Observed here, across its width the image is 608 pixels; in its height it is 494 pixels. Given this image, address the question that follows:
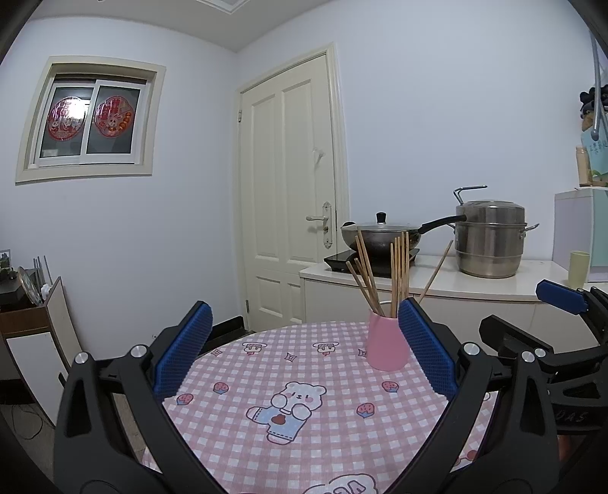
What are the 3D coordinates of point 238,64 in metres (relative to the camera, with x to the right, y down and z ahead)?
(-0.617, -1.559, 1.675)

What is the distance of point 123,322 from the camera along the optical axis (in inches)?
43.13

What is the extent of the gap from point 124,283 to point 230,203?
101.1cm

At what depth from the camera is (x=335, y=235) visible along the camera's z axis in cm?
128.3

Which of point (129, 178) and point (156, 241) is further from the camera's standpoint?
point (156, 241)

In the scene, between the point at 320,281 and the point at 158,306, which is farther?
the point at 158,306

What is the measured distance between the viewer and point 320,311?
778 millimetres

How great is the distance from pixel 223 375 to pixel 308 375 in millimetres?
152

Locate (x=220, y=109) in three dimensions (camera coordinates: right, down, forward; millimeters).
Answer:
(-697, -1026, 1639)

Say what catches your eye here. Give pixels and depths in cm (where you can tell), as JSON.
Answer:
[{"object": "low cabinet", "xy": [34, 342]}, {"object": "pink cup", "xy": [385, 347], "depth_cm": 34.4}, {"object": "cream door", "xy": [292, 212], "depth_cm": 145.3}, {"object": "pink checked cloth", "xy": [304, 399], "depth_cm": 29.4}]

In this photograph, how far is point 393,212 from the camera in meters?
1.080

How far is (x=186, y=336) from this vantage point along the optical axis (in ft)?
0.259

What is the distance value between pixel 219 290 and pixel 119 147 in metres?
1.310

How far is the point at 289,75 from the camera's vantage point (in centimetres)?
136.2

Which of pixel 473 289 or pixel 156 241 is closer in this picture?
pixel 473 289

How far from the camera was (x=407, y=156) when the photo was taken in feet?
3.303

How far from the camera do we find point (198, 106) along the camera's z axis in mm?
1483

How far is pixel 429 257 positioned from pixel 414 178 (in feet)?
1.206
